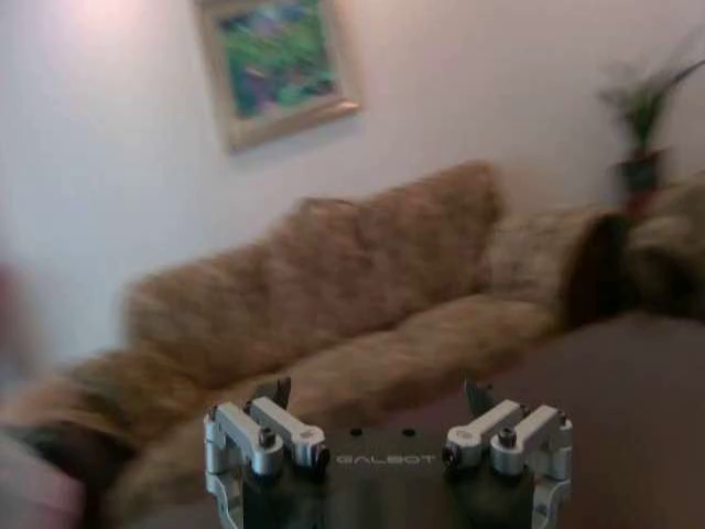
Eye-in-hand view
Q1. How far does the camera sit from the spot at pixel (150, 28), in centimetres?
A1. The spot at pixel (150, 28) sits about 199.8 cm away.

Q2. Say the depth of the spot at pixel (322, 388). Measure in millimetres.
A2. It's about 1266 mm away.

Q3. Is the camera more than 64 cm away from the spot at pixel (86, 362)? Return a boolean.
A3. true

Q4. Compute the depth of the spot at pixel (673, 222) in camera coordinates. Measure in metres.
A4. 1.108 m, roughly.

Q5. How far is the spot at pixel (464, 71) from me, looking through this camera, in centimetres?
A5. That's 217.4 cm.

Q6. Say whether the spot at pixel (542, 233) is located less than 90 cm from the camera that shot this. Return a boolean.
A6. false

